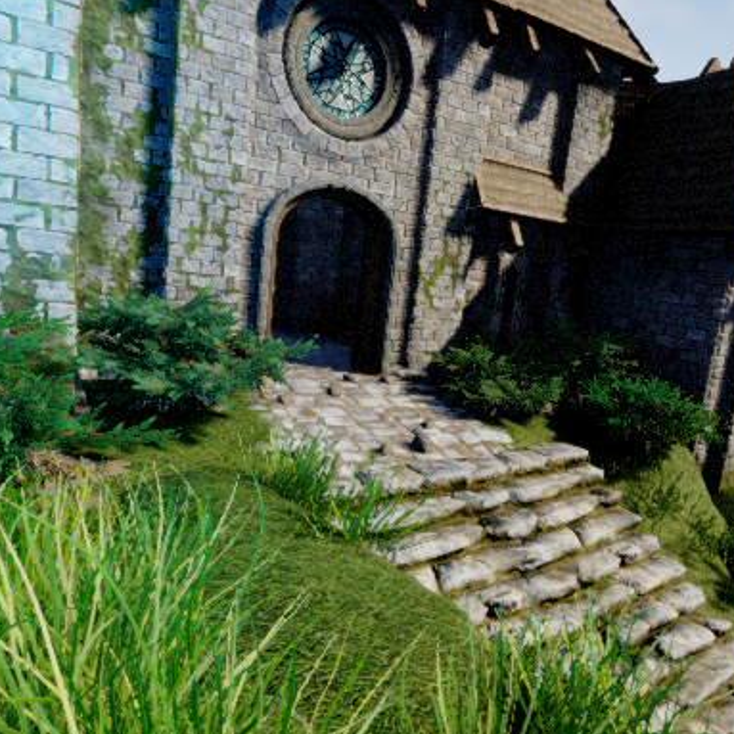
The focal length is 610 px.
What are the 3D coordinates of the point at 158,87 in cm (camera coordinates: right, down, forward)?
(-258, -351, 806)

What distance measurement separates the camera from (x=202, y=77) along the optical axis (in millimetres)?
8063

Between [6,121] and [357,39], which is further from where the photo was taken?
[357,39]

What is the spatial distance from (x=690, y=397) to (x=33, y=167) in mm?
8974

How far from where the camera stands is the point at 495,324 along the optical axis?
11.0 meters

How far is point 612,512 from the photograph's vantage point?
7601 mm

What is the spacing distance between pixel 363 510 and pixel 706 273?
8.07 metres

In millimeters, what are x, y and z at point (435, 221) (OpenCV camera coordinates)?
(1160, -2352, 9950)

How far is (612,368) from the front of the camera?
32.4 feet

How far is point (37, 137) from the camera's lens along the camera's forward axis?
5.04 meters

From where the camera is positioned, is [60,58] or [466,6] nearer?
[60,58]

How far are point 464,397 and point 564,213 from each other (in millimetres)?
4092

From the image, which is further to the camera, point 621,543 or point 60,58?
point 621,543

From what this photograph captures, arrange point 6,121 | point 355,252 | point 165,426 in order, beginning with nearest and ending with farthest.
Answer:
point 6,121 < point 165,426 < point 355,252

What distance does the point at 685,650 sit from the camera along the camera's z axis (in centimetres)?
591

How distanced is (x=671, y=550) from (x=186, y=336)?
6.53m

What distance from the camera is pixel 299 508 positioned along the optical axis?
4.78 metres

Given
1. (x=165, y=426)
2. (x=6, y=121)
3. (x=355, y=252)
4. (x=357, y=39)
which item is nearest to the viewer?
(x=6, y=121)

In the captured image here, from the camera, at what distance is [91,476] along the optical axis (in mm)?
5023

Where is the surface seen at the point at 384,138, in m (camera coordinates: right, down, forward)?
(0.30, -3.43, 9.36)

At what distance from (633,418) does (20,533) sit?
7.62 metres

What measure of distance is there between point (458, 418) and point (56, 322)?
17.2 ft

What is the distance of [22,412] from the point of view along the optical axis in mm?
4326
